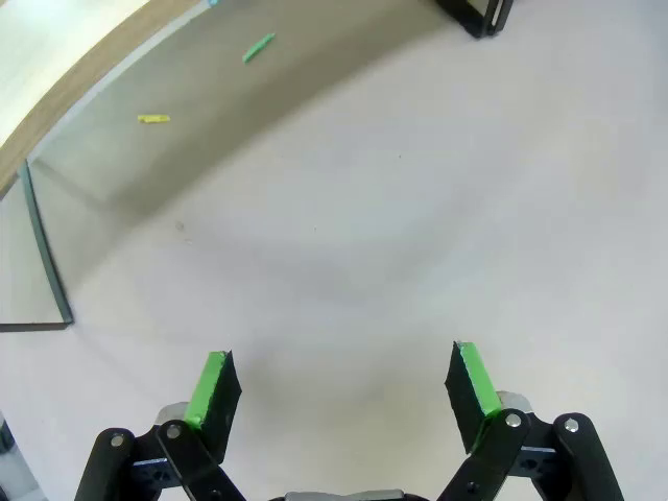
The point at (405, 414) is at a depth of 0.226 m.
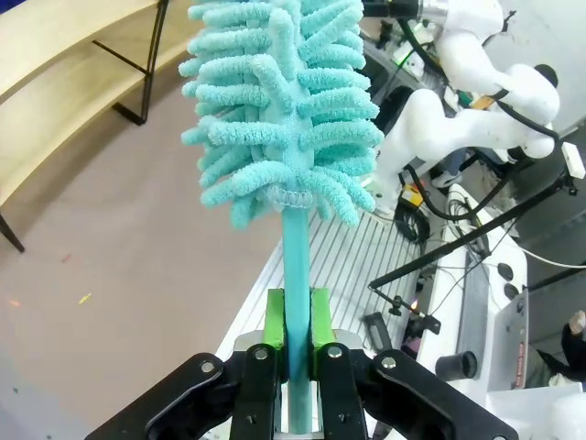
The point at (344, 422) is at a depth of 0.074 m.
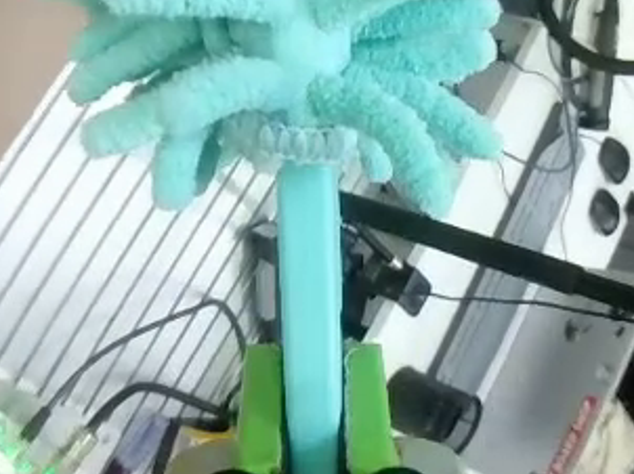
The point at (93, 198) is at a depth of 0.659 m.
